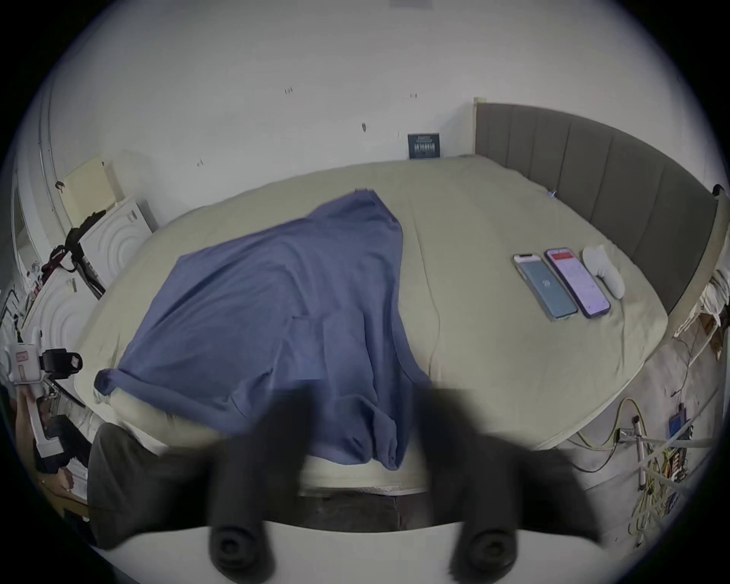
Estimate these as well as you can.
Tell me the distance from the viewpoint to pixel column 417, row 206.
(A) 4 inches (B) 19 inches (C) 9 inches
(B)
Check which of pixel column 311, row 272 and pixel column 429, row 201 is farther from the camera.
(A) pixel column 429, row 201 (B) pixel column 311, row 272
(A)
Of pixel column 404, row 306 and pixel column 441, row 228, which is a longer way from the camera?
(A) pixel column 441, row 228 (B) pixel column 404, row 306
(A)
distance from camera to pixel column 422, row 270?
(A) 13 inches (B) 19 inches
(A)
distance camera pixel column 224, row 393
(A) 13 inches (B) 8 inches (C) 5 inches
(B)
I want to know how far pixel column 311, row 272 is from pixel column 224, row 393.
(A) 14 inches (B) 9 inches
(B)
